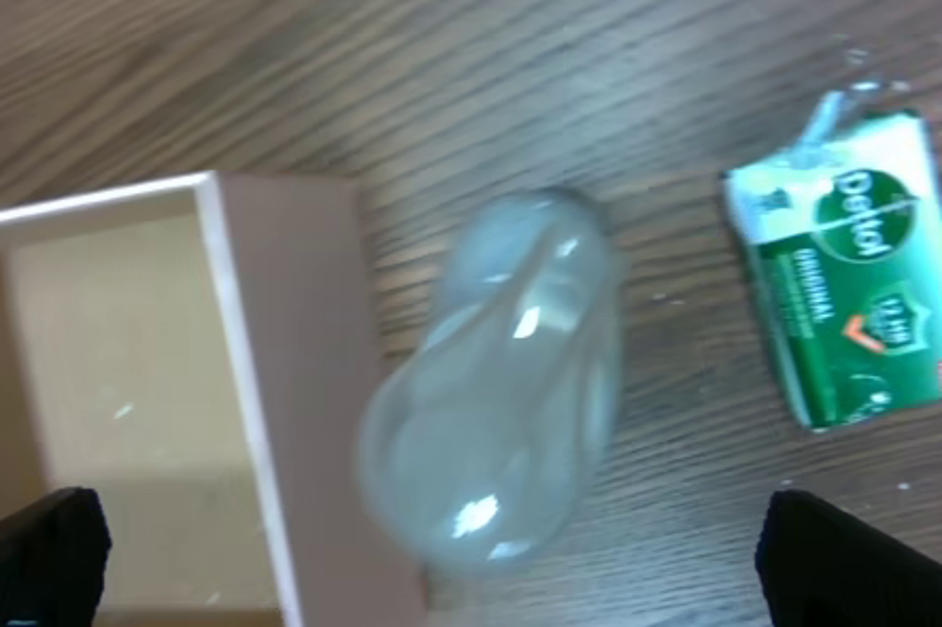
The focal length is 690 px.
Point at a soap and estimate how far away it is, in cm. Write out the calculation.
Pixel: (855, 296)
Opposite edges: (812, 114), (895, 408)
Size in pixels = sqrt((895 - 812)^2 + (408 - 114)^2) = 305 px
Actual size: about 9.8 cm
Distance = focal length * actual size / size in pixels = 690 * 9.8 / 305 = 22.2 cm
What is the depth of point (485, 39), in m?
0.255
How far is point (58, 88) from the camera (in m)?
0.309
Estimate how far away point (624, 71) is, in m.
0.244
